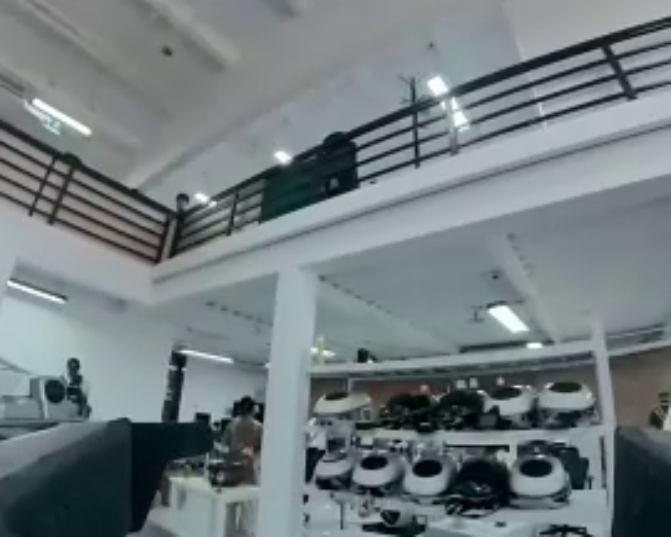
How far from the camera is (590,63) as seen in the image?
2.29 m

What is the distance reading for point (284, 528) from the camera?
2.48 m

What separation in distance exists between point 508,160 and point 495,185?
0.600 ft

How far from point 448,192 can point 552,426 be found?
161.3 centimetres

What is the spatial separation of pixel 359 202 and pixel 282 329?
121.2cm

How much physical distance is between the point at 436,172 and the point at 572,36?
1995 millimetres

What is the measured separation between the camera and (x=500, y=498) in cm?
180.6

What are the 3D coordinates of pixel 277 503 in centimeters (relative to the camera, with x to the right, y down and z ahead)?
(-45.5, 177.3, 258.6)

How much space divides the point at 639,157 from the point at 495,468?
79.54 inches

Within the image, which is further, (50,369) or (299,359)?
(50,369)

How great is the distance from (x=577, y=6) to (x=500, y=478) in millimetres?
4004

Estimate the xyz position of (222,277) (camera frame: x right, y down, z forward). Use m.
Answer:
(-1.175, 0.094, 3.837)

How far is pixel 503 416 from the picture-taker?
1.89 meters

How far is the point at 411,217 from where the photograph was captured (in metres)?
2.63

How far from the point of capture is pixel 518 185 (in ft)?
7.22

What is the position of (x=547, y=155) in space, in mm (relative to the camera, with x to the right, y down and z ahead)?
(1321, -703, 2077)

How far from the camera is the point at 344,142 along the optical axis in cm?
369.2

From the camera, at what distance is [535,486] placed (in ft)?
5.50

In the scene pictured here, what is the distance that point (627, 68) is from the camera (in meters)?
2.15
